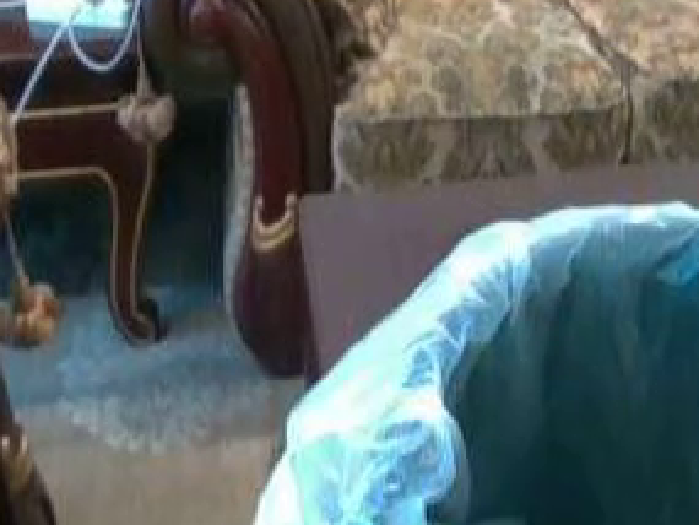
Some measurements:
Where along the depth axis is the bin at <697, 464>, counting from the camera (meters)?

It's about 0.250 meters away.

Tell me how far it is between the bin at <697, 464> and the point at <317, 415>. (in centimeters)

Around 12.8 centimeters, point to point.

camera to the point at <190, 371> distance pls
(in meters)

Around 1.611 meters.

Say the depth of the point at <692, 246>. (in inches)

The camera is 9.2 inches from the point at <692, 246>.

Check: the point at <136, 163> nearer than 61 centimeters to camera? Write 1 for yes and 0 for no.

0

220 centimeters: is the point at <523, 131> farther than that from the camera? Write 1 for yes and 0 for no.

0

